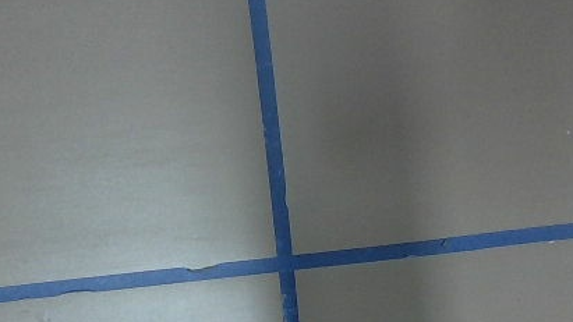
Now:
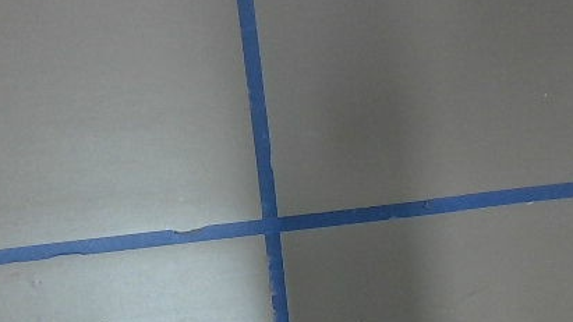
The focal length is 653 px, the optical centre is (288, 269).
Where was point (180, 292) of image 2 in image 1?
out of view
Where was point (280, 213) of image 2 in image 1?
[295, 251]
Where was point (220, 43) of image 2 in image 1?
[235, 79]
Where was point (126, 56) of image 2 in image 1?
[139, 92]
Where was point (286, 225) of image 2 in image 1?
[301, 262]
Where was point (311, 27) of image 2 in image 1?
[328, 63]
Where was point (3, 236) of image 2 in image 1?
[12, 272]
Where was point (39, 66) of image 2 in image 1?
[51, 101]
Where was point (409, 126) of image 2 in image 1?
[427, 163]
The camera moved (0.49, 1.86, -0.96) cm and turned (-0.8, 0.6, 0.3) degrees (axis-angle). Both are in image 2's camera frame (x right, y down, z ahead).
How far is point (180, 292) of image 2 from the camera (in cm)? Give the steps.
In image 1: out of view, so can't triangulate
Depth ≈ 42.6 cm
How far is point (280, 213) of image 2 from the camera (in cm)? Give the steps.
In image 1: (295, 251)
Lens distortion: small
Corrected for the turn = (295, 251) rotated by (0.8, -0.6, -0.3) degrees = (288, 242)
Disparity in y = 242 - 213 = 29 px
Pixels from centre = 242 - 269 = -27 px
Depth = (focal length * move down - pixels from centre * move ahead) / disparity = (653 * 1.86 - (-27) * (-0.96)) / 29 = (1214.58 - 25.92) / 29 = 1188.66 / 29 = 41.0 cm
